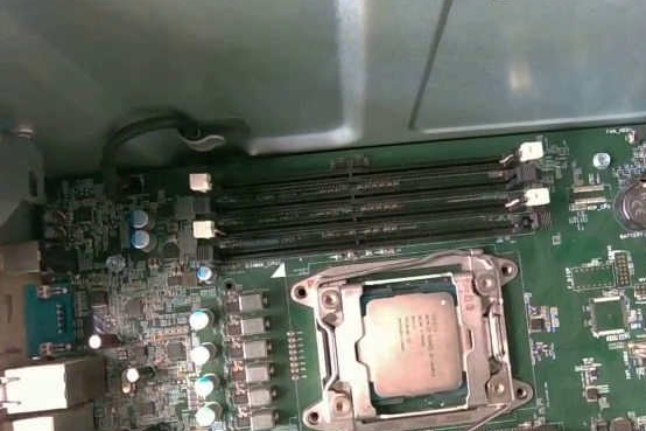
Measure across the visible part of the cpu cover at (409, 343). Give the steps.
Physical span ≈ 8.3 cm
Edge pixels: (318, 353), (505, 333)
Span in the image = √((505 - 318)² + (353 - 333)²) = 188 px
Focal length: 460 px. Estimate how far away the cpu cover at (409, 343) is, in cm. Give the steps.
Distance from the camera = focal length × physical span / span in the image = 460 × 8.3 / 188 = 20.3 cm
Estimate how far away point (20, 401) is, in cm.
17.2
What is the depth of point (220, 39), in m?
0.13
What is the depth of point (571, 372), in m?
0.21
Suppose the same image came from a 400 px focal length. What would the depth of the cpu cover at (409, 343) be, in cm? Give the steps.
Distance from the camera = focal length × physical span / span in the image = 400 × 8.3 / 188 = 17.7 cm
